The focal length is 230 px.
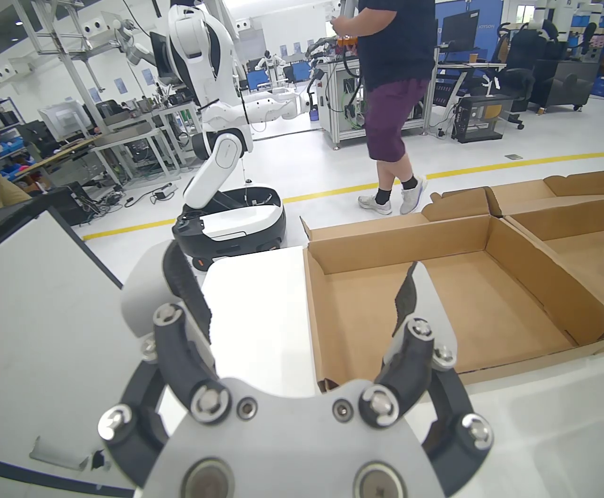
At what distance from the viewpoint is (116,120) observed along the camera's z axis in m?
3.387

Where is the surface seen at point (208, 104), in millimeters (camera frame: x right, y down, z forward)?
(-387, -661, 988)

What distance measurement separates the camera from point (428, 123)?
2816mm

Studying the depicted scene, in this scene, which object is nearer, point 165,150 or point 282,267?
point 282,267

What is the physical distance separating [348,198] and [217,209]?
1133 mm

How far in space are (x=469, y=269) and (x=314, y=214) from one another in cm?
159.4

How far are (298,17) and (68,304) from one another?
582.0 cm

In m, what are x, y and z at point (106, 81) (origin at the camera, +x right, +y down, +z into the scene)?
(-3.352, -3.042, 3.707)

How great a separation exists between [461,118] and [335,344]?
3222mm

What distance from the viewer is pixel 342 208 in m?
1.911

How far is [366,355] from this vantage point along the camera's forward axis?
0.942ft

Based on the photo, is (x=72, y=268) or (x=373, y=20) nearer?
(x=72, y=268)

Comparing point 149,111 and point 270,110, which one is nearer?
point 270,110

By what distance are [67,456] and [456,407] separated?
23.84 inches

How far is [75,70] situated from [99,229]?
8.917ft

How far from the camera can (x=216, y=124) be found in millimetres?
1026

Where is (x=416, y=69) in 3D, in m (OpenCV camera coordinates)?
(0.578, -0.860, 1.009)

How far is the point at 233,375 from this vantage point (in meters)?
0.308

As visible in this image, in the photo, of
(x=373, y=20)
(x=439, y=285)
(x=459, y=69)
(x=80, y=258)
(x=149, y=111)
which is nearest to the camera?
(x=439, y=285)

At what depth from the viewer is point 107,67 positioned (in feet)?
11.910

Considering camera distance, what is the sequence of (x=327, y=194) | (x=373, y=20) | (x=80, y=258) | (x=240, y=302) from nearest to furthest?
(x=240, y=302) < (x=80, y=258) < (x=373, y=20) < (x=327, y=194)

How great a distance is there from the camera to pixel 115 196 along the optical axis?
10.362ft

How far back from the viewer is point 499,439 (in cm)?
19.8
